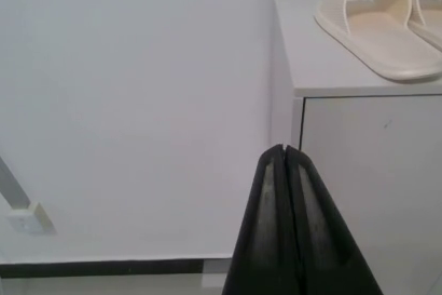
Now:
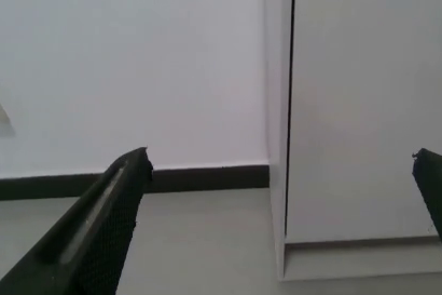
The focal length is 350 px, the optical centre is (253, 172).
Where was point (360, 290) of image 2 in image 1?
out of view
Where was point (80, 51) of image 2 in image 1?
[118, 187]
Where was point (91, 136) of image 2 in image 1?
[119, 237]
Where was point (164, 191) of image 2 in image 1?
[177, 274]
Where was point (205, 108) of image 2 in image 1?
[216, 223]
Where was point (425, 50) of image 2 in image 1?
[383, 272]
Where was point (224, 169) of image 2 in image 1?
[229, 260]
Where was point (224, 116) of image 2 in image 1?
[232, 227]
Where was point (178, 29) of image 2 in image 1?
[200, 177]
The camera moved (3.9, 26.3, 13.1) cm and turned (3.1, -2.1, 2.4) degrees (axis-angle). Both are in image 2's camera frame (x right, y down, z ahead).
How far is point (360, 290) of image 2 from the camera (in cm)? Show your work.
Match in image 1: out of view, so can't triangulate
Depth by eye ≈ 57.6 cm
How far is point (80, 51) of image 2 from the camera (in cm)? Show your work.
Match in image 1: (118, 187)
Lens distortion: small
Without the rotation = (118, 187) rotated by (-3.1, 2.1, -2.4) degrees = (133, 211)
Parallax in y = 211 − 51 = 160 px
Pixels from centre = 211 − 172 = 39 px
Depth = (focal length × move down − pixels from centre × move ahead) ÷ parallax = (350 × 26.3 − 39 × 13.1) ÷ 160 = (9205 − 510.9) ÷ 160 = 8694.1 ÷ 160 = 54.3 cm
